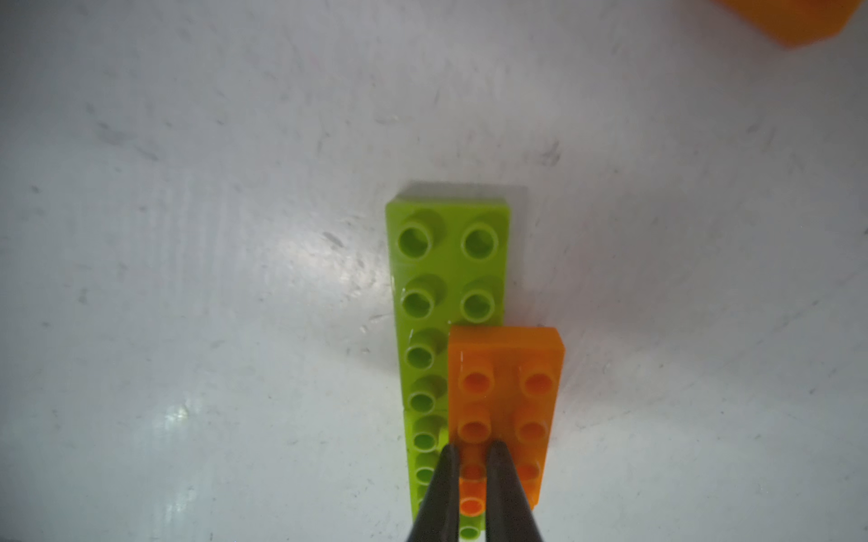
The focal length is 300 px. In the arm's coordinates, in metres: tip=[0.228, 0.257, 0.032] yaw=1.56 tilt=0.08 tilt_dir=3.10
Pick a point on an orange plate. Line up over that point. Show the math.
Orange plate: at (505, 388)
Going straight down, the gripper lands at: (455, 403)
Error right in the image ≈ 0.013 m
Error up in the image ≈ 0.024 m
Image right, in the arm's axes = (cos(yaw), sin(yaw)) = (cos(1.56), sin(1.56)) = (0.011, 1.000)
Image up, in the arm's axes = (-sin(yaw), cos(yaw)) = (-1.000, 0.011)
Move = error right × image right + error up × image up = 0.013 × (0.011, 1.000) + 0.024 × (-1.000, 0.011) = (-0.024, 0.013) m
New position = tip + move = (0.228, 0.257) + (-0.024, 0.013) = (0.204, 0.270) m
Distance to move = √((-0.024)² + 0.013²) = 0.027 m
Lined up before the move (within 0.02 m)? 0.027 ≥ 0.02, so no
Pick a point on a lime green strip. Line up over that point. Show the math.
Lime green strip: at (448, 263)
Going straight down, the gripper lands at: (455, 403)
Error right in the image ≈ -0.004 m
Error up in the image ≈ 0.056 m
Image right, in the arm's axes = (cos(yaw), sin(yaw)) = (cos(1.56), sin(1.56)) = (0.011, 1.000)
Image up, in the arm's axes = (-sin(yaw), cos(yaw)) = (-1.000, 0.011)
Move = error right × image right + error up × image up = -0.004 × (0.011, 1.000) + 0.056 × (-1.000, 0.011) = (-0.056, -0.003) m
New position = tip + move = (0.228, 0.257) + (-0.056, -0.003) = (0.172, 0.254) m
Distance to move = √((-0.056)² + (-0.003)²) = 0.056 m
Lined up before the move (within 0.02 m)? 0.056 ≥ 0.02, so no
